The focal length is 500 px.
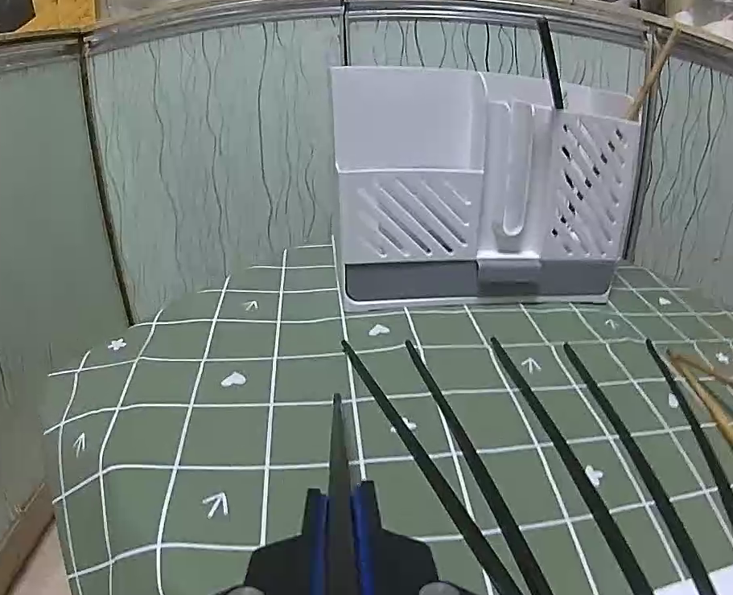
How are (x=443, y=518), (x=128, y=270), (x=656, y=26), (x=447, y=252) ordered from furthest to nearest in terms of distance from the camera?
(x=128, y=270) → (x=656, y=26) → (x=447, y=252) → (x=443, y=518)

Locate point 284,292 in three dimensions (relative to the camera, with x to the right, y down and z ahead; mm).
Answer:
(-69, -5, 414)

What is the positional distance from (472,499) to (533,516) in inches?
1.24

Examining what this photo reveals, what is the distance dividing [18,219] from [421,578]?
2.505 ft

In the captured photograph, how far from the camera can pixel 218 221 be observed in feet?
2.666

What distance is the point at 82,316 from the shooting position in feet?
2.561

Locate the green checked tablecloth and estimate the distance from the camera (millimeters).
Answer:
(191, 416), 269 millimeters

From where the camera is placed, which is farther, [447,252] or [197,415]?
[447,252]

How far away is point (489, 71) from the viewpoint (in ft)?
2.138

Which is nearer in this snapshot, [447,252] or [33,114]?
[447,252]

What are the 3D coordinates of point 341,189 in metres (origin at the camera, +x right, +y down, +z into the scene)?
(-0.016, -0.076, 0.338)

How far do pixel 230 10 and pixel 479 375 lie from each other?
659 mm

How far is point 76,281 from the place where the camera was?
29.81 inches

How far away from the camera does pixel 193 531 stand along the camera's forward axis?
19.7cm

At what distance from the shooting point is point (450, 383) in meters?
0.302

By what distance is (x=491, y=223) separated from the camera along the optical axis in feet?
1.210

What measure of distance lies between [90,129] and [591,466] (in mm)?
892

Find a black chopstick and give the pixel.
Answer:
[338, 441]

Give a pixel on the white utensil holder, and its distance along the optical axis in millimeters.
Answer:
[485, 191], 358 millimeters

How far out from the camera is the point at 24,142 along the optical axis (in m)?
0.598
